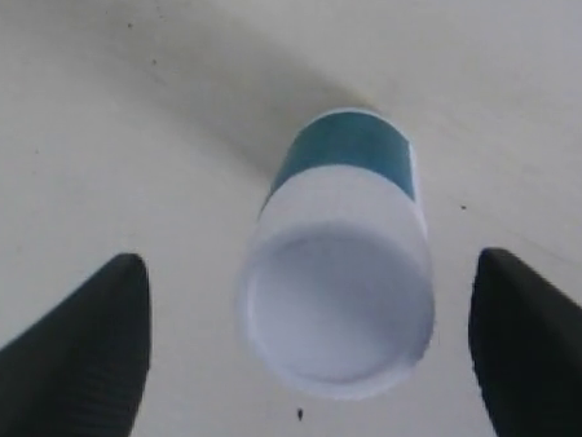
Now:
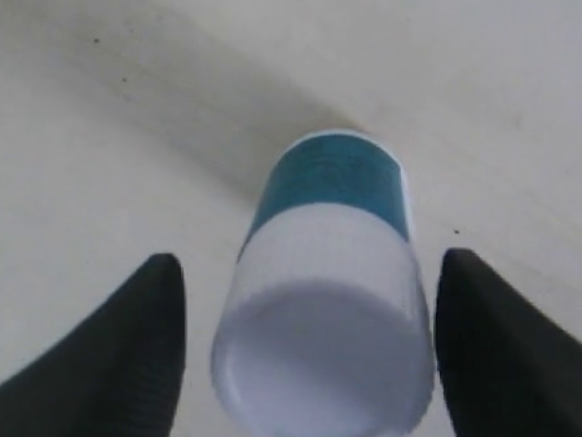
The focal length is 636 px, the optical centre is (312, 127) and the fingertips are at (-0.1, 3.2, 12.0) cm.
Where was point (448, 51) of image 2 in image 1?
[454, 35]
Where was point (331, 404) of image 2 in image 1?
[343, 338]
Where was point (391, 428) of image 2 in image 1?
[397, 362]
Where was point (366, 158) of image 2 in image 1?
[377, 131]
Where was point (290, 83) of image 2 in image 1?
[306, 64]
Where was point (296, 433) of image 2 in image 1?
[311, 366]
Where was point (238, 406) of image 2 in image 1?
[258, 338]
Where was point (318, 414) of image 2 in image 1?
[331, 348]
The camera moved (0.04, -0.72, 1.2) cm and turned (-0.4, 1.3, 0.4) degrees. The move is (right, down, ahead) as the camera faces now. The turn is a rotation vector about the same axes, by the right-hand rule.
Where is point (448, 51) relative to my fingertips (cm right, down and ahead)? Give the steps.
Match in image 1: (454, 35)
Lens distortion: small
With the camera's turn undone = (454, 35) rotated by (0.4, -1.3, -0.4) degrees = (438, 30)
Shift in y = 30 - 51 = -21 px
Pixels from centre = 30 - 127 = -97 px
Depth = (focal length × move down - pixels from centre × move ahead) / shift = (636 × (-0.72) - (-97) × 1.2) / (-21) = (-457.92 - (-116.4)) / (-21) = -341.52 / (-21) = 16.3 cm
Right of the camera = (x - centre x) × depth / focal length = (448 - 312) × 16.3 / 636 = 3.5 cm
Down from the camera = (y - centre y) × depth / focal length = (51 - 127) × 16.3 / 636 = -1.9 cm
From the fingertips = (right, down, depth) - fingertips = (3.5, -1.9, 16.3) - (-0.1, 3.2, 12.0) = (3.6, -5.1, 4.3) cm
Between the fingers? no
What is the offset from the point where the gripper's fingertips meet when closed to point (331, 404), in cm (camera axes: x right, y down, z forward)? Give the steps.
Match in image 1: (343, 338)
Lens distortion: small
With the camera's turn undone = (343, 338) rotated by (0.4, -1.3, -0.4) degrees = (330, 333)
Shift in y = 333 - 404 = -71 px
Pixels from centre = 333 - 127 = 206 px
Depth = (focal length × move down - pixels from centre × move ahead) / shift = (636 × (-0.72) - 206 × 1.2) / (-71) = (-457.92 - 247.2) / (-71) = -705.12 / (-71) = 9.9 cm
Right of the camera = (x - centre x) × depth / focal length = (331 - 312) × 9.9 / 636 = 0.3 cm
Down from the camera = (y - centre y) × depth / focal length = (404 - 127) × 9.9 / 636 = 4.3 cm
From the fingertips = (right, down, depth) - fingertips = (0.3, 4.3, 9.9) - (-0.1, 3.2, 12.0) = (0.4, 1.1, -2.1) cm
Between the fingers? yes
